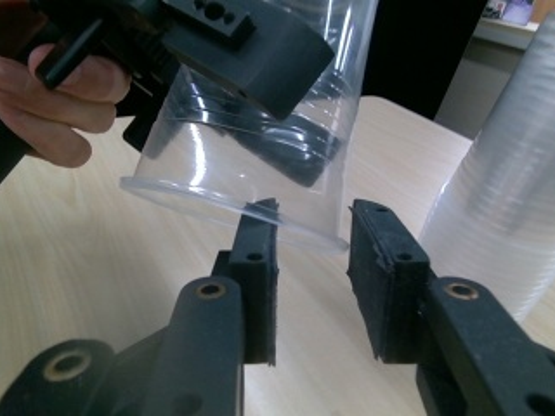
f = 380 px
Q1. Is the point at (x=470, y=300) at a shallower depth than the point at (x=49, y=84)? Write 1 for yes and 0 for no.
A1. 1

Q2. In three-dimensional space, how far apart are the point at (x=524, y=77) and the point at (x=49, y=84) in cm? Roughly is fine. Digits only.
A2. 19

Q3. Say whether the point at (x=524, y=77) sits closer to the lens than the point at (x=9, y=286) does. Write 1 for yes and 0 for no.
A3. 1

